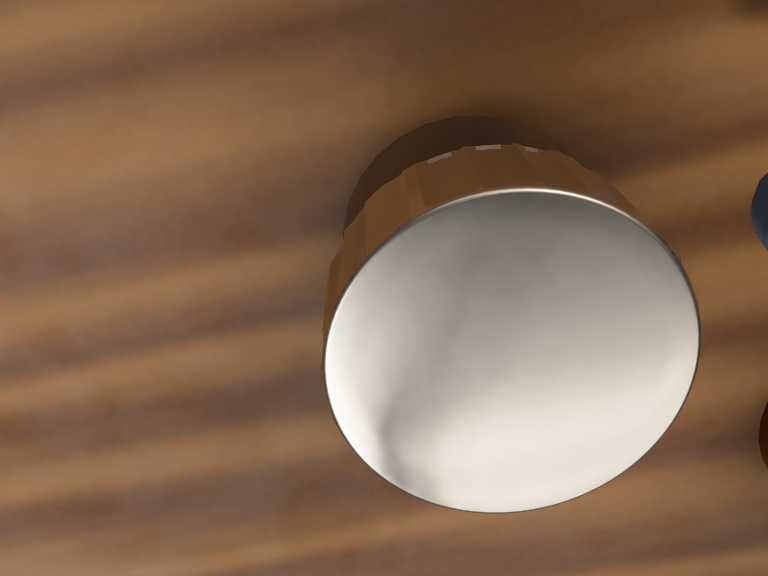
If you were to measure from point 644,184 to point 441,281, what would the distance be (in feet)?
0.27

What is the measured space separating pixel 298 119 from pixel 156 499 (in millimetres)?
119

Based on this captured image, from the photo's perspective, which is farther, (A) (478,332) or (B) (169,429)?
(B) (169,429)

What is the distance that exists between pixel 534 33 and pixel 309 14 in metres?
0.05

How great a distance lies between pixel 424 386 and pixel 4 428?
5.31 inches

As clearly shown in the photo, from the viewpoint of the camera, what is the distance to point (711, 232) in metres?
0.18

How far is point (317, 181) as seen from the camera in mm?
170

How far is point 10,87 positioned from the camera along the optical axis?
159 mm

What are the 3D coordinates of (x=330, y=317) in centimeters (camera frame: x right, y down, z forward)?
(-0.9, 0.5, 11.8)

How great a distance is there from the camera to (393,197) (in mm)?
126

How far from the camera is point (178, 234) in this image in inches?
6.88

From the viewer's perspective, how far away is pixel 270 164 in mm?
168

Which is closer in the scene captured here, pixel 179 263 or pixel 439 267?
pixel 439 267

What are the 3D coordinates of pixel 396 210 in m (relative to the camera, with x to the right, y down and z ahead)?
(0.002, -0.013, 0.119)

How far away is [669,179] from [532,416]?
0.258 ft

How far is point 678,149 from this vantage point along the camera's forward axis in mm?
169

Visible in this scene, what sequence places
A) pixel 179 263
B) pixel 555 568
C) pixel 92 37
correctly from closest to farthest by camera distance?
pixel 92 37, pixel 179 263, pixel 555 568

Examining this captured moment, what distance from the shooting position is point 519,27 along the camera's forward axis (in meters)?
0.16

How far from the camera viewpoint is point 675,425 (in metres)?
0.20

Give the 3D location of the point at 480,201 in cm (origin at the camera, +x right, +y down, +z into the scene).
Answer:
(1.5, -1.3, 10.9)

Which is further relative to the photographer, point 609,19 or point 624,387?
point 609,19

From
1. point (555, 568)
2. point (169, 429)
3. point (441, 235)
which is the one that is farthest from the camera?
point (555, 568)

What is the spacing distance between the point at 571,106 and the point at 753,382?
3.73 inches
